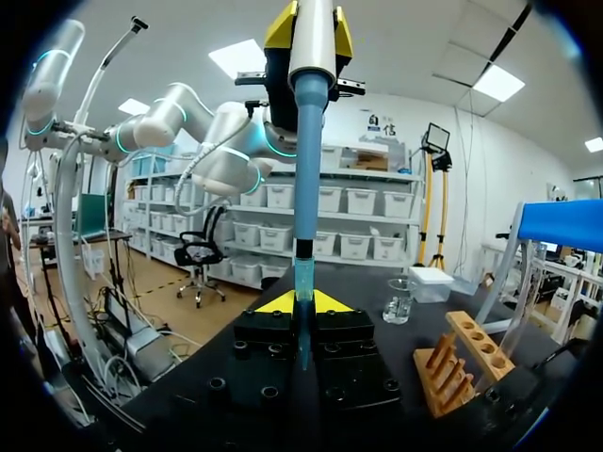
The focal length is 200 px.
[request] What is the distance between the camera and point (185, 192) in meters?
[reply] 2.26
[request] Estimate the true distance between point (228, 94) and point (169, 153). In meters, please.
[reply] 1.48
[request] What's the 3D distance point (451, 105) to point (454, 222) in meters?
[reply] 1.68
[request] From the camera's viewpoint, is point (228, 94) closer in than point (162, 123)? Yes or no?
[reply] No
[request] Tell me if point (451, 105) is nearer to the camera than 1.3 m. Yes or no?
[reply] No
